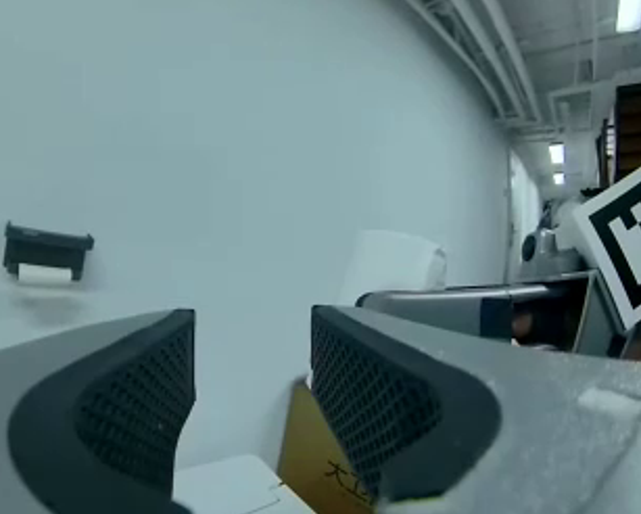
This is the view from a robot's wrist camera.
How far apart are pixel (x=113, y=88) and the holder near (x=51, y=249) in real space, point to point? Roughly is fine. Don't use digits.
Sixteen inches

Please tell me the depth of pixel (x=113, y=88) as seen from the camera. Roughly is fine. Don't use digits.
Twenty-three inches

Tell me the depth offset from the holder near (x=51, y=249) to pixel (x=550, y=97). Roughly is fine. Don't use digits.
Ninety-one inches

Tell which is farther away: pixel (x=78, y=266) or pixel (x=199, y=316).
Pixel (x=199, y=316)

What's the camera's distance to pixel (x=479, y=220)? Roughly is fine. Don't use digits.
One hundred sixteen inches

